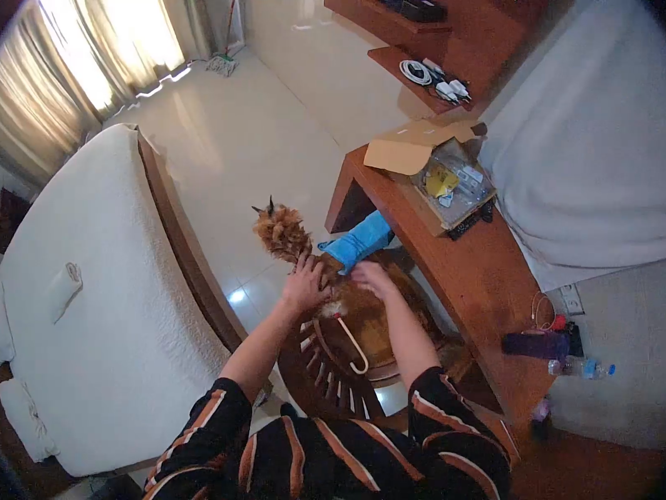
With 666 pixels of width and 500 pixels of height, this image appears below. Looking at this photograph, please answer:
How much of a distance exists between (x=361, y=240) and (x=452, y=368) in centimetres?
48.0

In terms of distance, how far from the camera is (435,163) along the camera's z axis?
703 millimetres

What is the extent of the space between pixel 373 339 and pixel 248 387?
73.1 centimetres

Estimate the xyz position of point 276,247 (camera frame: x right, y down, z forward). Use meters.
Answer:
(-0.135, -0.007, 0.596)

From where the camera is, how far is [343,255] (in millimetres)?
679

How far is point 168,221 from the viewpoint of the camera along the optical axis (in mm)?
1088

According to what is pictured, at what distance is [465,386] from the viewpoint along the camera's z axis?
2.087ft

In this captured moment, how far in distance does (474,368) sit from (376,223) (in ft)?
1.803

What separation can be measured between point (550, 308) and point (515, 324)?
211 mm

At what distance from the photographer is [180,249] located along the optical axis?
1061 mm

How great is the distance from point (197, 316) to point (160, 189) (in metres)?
0.819

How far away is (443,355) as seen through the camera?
690 millimetres

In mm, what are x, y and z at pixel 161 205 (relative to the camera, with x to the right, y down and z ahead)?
(-909, -236, 1122)

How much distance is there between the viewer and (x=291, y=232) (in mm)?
596

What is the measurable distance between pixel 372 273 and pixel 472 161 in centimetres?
48.5

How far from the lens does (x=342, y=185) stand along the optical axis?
2.826ft

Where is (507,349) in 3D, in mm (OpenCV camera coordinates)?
(560, 320, 636)

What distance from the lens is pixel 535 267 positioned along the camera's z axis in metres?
0.683
